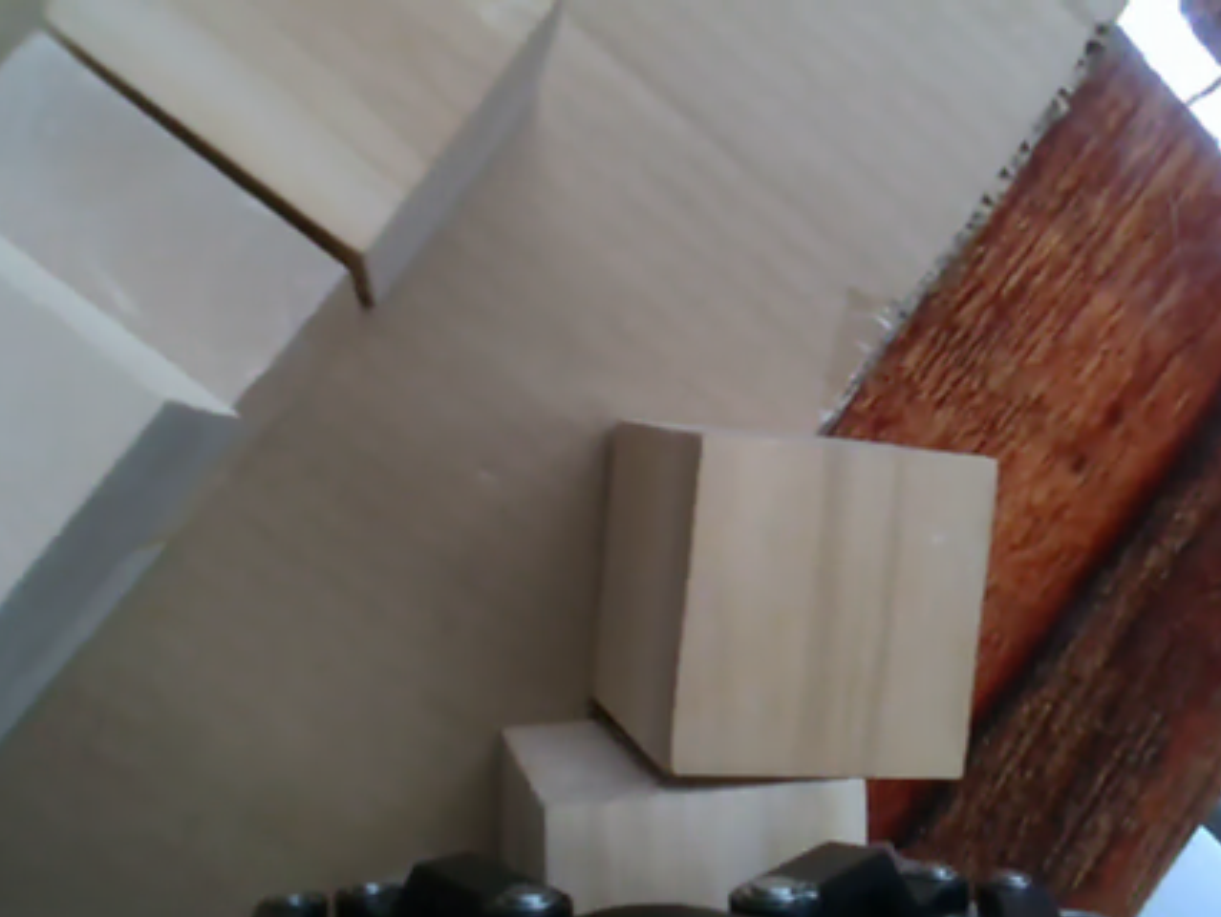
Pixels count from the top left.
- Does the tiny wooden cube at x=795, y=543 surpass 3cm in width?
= yes
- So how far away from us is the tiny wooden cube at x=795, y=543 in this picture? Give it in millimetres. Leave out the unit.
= 226
